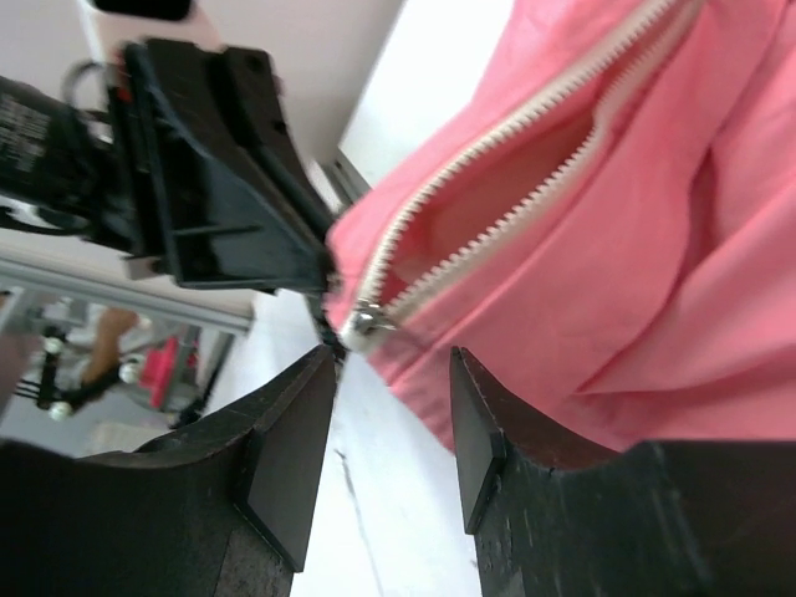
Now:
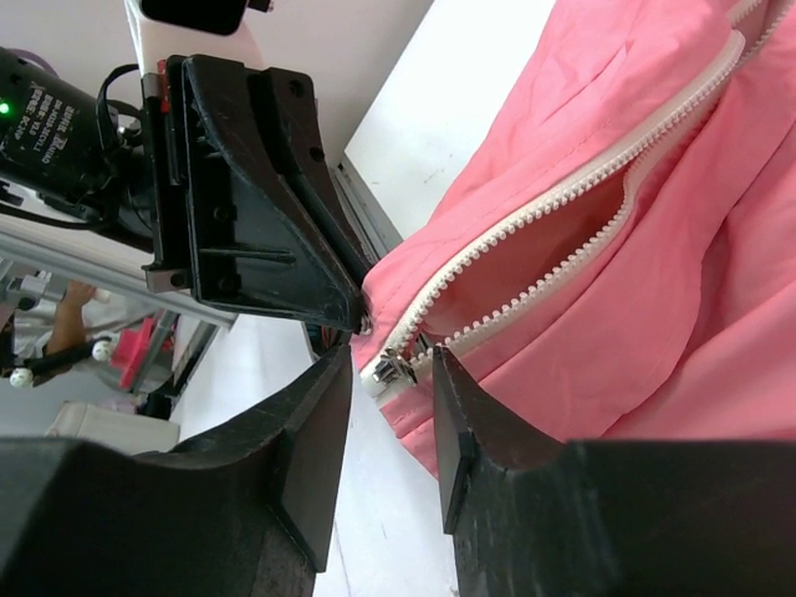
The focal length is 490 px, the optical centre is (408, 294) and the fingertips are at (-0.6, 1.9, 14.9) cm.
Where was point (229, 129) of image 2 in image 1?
[186, 107]
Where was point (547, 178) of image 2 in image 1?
[500, 108]
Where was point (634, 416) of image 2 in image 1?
[633, 353]
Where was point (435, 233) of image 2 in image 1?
[395, 179]
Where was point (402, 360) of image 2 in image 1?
[376, 308]
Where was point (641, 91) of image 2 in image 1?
[593, 11]
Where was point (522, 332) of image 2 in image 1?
[495, 270]
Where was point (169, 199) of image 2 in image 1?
[139, 191]
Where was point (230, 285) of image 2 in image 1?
[207, 265]
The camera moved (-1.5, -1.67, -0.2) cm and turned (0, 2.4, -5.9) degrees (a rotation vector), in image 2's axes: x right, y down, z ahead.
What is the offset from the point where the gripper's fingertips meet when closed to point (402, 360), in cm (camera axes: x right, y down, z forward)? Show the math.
In image 1: (376, 308)
Lens distortion: small
Without the rotation = (376, 308) rotated by (0, -2.4, 5.9) degrees = (354, 304)
Parallax in y = 304 − 360 = -56 px
Pixels from centre = 304 − 294 = 10 px
Depth = (focal length × move down − pixels from centre × move ahead) / parallax = (490 × (-1.67) − 10 × (-0.2)) / (-56) = (-818.3 − (-2)) / (-56) = -816.3 / (-56) = 14.6 cm
Right of the camera = (x − centre x) × depth / focal length = (402 − 408) × 14.6 / 490 = -0.2 cm
Down from the camera = (y − centre y) × depth / focal length = (360 − 294) × 14.6 / 490 = 2.0 cm
Offset = (right, down, depth) − fingertips = (-0.2, 2.0, 14.6) − (-0.6, 1.9, 14.9) = (0.4, 0.1, -0.3) cm
Would closing now pinch that exact spot? yes
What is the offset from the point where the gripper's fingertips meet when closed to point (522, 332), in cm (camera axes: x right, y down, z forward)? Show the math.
In image 1: (495, 270)
Lens distortion: small
Without the rotation = (495, 270) rotated by (0, -2.4, 5.9) degrees = (476, 278)
Parallax in y = 278 − 332 = -54 px
Pixels from centre = 278 − 294 = -16 px
Depth = (focal length × move down − pixels from centre × move ahead) / parallax = (490 × (-1.67) − (-16) × (-0.2)) / (-54) = (-818.3 − 3.2) / (-54) = -821.5 / (-54) = 15.2 cm
Right of the camera = (x − centre x) × depth / focal length = (522 − 408) × 15.2 / 490 = 3.5 cm
Down from the camera = (y − centre y) × depth / focal length = (332 − 294) × 15.2 / 490 = 1.2 cm
Offset = (right, down, depth) − fingertips = (3.5, 1.2, 15.2) − (-0.6, 1.9, 14.9) = (4.1, -0.7, 0.3) cm
Would closing now pinch that exact spot? maybe
